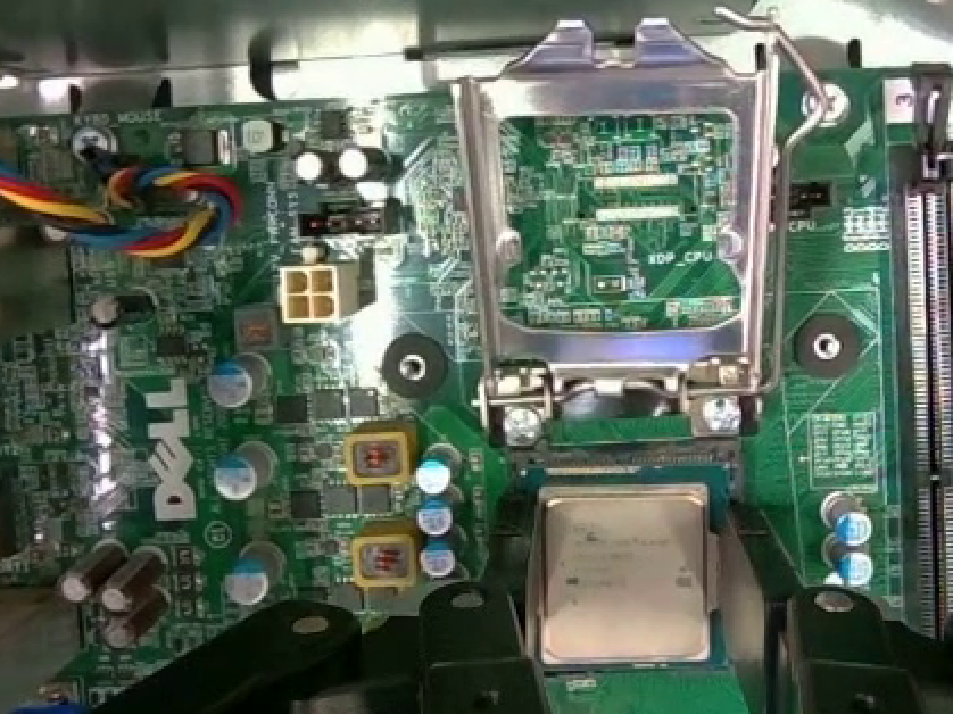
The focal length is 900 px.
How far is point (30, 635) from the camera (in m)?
0.15
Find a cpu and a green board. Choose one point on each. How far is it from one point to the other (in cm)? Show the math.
Cpu: pixel (622, 580), depth ~ 15.9 cm
Green board: pixel (872, 439), depth ~ 16.5 cm
Difference in the image plane ~ 5.2 cm
Depth difference = 16.5 - 15.9 = 0.6 cm
Total distance = sqrt(difference in the image plane**2 + depth difference**2) = sqrt(5.2**2 + 0.6**2) = 5.2 cm
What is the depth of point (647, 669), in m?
0.16
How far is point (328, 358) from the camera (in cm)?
16.6
